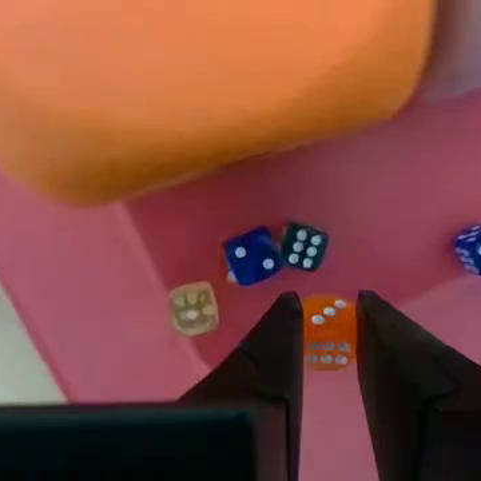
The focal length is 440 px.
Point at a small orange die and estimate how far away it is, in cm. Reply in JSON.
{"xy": [329, 311], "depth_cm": 10.3}
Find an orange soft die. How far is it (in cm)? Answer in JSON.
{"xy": [115, 95], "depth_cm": 5.7}
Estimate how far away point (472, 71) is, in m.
0.10
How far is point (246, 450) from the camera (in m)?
0.04
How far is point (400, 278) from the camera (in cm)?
15.6
